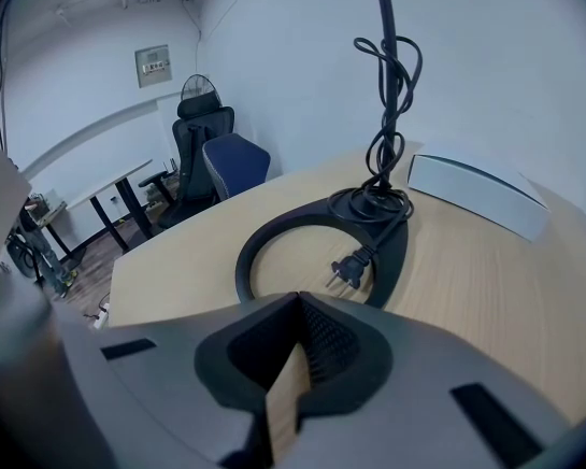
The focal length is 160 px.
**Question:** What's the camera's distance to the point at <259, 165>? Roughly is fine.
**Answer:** ~828 millimeters

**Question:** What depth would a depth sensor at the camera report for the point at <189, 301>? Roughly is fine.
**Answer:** ~137 millimeters

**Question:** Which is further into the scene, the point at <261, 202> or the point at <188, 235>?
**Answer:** the point at <261, 202>

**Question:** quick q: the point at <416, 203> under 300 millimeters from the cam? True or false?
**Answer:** true

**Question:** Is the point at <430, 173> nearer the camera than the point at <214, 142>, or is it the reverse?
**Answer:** the point at <430, 173>

